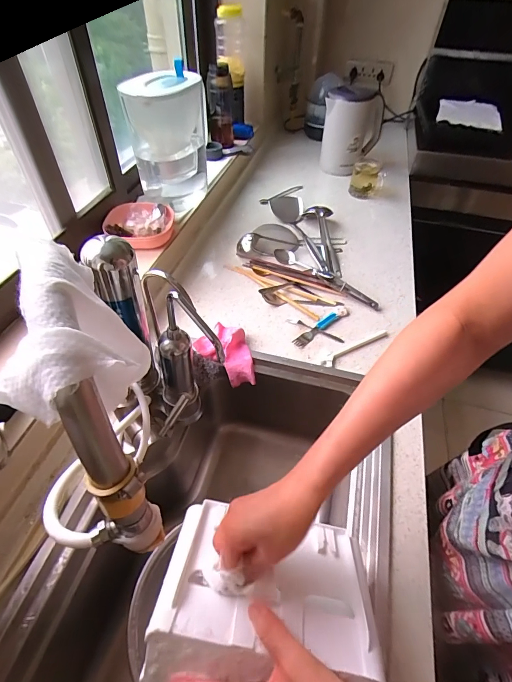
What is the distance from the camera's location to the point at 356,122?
1.134 m

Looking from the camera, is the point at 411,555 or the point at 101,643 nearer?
the point at 411,555

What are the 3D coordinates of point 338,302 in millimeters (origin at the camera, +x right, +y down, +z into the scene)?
(184, -87, 794)

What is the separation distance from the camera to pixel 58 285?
0.731ft

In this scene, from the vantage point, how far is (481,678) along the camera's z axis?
0.483 meters

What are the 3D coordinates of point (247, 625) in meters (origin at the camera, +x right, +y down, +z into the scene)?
(-0.008, 0.254, 0.318)

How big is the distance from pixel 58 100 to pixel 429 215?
3.911 ft

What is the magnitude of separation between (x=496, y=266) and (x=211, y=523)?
0.396 meters

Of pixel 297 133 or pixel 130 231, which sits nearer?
pixel 130 231

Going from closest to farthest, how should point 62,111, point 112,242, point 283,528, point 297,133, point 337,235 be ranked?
point 283,528
point 112,242
point 62,111
point 337,235
point 297,133

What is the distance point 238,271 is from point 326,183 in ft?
1.845

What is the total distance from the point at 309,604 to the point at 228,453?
45.2cm

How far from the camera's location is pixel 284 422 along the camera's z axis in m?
0.772

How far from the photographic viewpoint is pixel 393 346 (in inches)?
14.27

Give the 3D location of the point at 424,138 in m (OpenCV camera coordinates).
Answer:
(0.577, -0.693, 1.217)

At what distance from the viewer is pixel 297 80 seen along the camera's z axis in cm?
135.1

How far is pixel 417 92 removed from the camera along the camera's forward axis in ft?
4.853

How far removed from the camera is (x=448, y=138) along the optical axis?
121.9 cm

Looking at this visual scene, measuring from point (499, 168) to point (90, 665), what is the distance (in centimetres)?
171.9

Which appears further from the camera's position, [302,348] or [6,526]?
[302,348]

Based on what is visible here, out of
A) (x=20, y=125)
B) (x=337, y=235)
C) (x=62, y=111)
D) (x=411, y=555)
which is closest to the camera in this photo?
(x=411, y=555)

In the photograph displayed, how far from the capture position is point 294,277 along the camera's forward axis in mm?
834

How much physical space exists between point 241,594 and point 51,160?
71.0 cm
